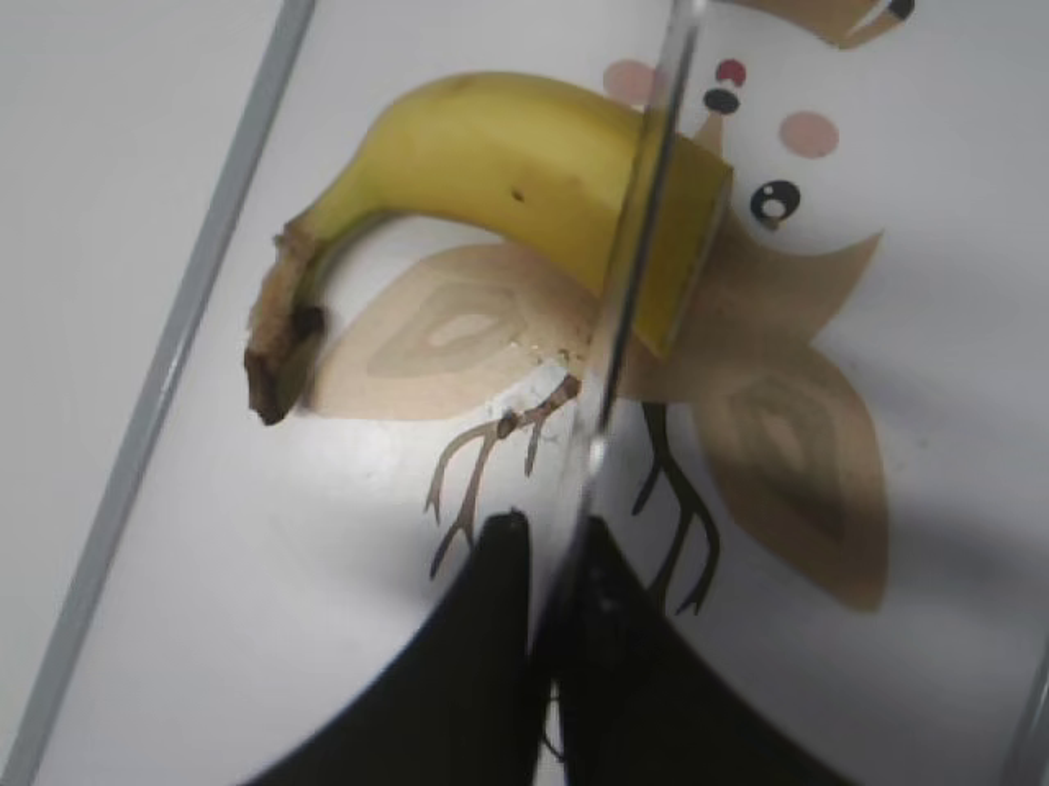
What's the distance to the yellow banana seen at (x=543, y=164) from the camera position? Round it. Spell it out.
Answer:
Sixteen centimetres.
